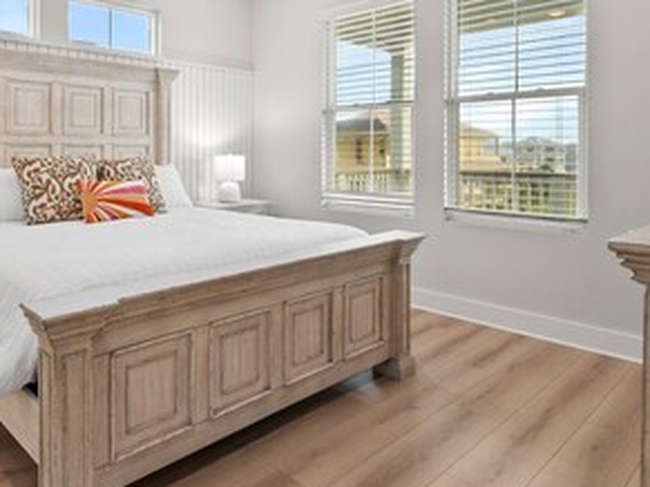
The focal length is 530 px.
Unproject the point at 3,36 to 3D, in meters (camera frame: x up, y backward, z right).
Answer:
(1.43, -3.23, -2.24)

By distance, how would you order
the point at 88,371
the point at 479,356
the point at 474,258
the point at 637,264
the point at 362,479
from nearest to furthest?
the point at 637,264 → the point at 88,371 → the point at 362,479 → the point at 479,356 → the point at 474,258

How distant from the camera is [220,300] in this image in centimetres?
196

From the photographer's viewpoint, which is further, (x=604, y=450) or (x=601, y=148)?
(x=601, y=148)

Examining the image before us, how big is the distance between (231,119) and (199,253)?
3.11m

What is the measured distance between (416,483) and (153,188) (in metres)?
2.38

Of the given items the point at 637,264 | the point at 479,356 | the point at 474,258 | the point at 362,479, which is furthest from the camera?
the point at 474,258

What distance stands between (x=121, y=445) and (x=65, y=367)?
39 cm

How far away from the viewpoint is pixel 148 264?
6.36 ft

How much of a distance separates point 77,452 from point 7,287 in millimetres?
642

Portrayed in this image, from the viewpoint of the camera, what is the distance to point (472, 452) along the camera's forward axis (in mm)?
2340

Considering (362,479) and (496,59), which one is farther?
(496,59)

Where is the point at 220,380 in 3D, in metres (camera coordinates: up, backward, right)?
(-0.51, -2.02, -0.41)

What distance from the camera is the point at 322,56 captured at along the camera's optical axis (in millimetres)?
4633

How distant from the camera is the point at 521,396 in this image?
2881 mm

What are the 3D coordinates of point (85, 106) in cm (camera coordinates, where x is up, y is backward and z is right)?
(103, -368, -182)

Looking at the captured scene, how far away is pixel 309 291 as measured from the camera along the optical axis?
239 cm

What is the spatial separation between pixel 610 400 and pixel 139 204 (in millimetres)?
2636

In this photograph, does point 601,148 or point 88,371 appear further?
point 601,148

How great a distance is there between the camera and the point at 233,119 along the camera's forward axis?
498cm

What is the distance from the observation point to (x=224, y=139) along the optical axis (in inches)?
194

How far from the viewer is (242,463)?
2095 mm

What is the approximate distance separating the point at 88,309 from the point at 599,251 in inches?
120
